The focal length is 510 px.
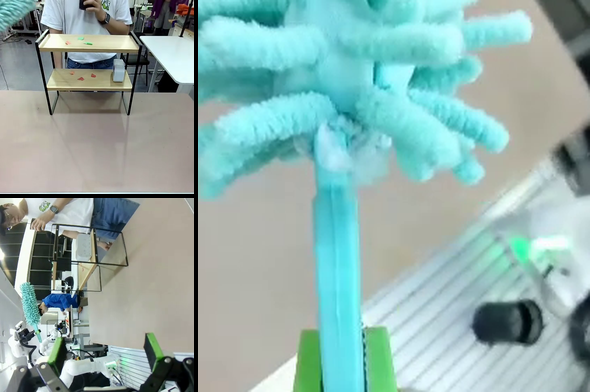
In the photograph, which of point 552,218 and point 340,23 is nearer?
point 340,23

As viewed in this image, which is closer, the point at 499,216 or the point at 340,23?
the point at 340,23

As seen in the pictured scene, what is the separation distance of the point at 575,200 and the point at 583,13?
2.377m

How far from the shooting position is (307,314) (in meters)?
0.586

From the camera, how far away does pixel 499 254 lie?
3.131 feet

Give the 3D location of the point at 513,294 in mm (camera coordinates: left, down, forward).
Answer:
(-233, 185, 949)

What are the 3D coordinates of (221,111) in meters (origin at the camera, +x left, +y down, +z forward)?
(0.206, -0.105, 0.583)

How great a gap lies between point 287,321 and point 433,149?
506mm

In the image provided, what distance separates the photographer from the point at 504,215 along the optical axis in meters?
0.988

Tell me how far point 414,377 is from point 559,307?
36.6 cm

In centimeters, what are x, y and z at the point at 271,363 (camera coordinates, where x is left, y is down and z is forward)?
(13.8, 19.3, 55.1)

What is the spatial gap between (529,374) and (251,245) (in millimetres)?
638

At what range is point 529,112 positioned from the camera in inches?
34.38

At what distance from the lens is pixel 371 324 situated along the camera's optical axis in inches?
30.87

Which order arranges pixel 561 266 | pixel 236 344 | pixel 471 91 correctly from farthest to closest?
pixel 561 266 > pixel 471 91 > pixel 236 344

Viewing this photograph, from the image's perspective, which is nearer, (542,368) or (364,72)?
(364,72)

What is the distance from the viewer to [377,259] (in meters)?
0.653

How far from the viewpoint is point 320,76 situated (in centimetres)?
11.0

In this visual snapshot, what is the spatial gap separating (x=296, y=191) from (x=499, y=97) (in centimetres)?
40.9

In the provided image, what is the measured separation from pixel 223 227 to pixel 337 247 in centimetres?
47.8

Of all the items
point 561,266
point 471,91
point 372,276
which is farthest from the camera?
point 561,266

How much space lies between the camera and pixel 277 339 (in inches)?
22.09

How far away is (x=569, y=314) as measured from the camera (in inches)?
40.00
